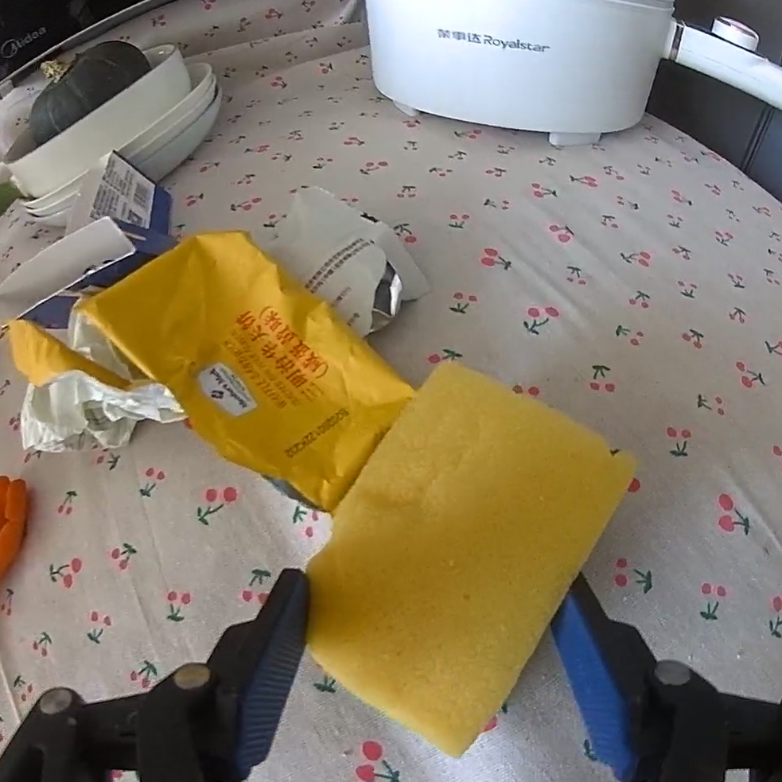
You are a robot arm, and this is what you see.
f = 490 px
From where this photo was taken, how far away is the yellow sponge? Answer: roughly 4.6 inches
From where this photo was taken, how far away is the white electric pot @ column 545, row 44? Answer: roughly 7.9 inches
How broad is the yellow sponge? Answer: roughly 2.3 inches
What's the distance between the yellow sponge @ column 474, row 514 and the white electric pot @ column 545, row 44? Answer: roughly 10.6 inches
